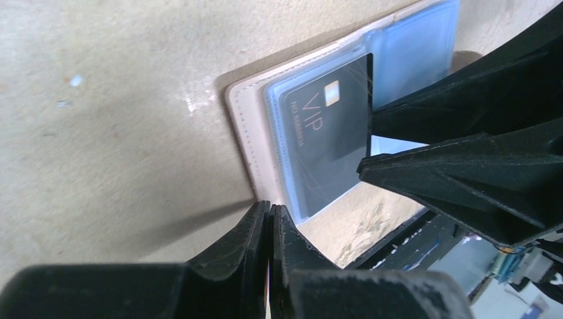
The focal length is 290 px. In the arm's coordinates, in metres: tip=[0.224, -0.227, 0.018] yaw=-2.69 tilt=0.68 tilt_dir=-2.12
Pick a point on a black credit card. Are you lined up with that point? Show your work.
Black credit card: pixel (327, 106)
Going straight down, the gripper lands at: (259, 198)
Error right in the image ≈ 0.036 m
Error up in the image ≈ 0.048 m
Image right, in the arm's axes = (cos(yaw), sin(yaw)) = (cos(-2.69), sin(-2.69)) = (-0.900, -0.436)
Image up, in the arm's axes = (-sin(yaw), cos(yaw)) = (0.436, -0.900)
Move = error right × image right + error up × image up = 0.036 × (-0.900, -0.436) + 0.048 × (0.436, -0.900) = (-0.011, -0.059) m
Goal = tip + move = (0.224, -0.227) + (-0.011, -0.059) = (0.213, -0.286) m
Length of the move = √((-0.011)² + (-0.059)²) = 0.060 m
Lined up (within 0.02 m)? 0.060 ≥ 0.02, so no
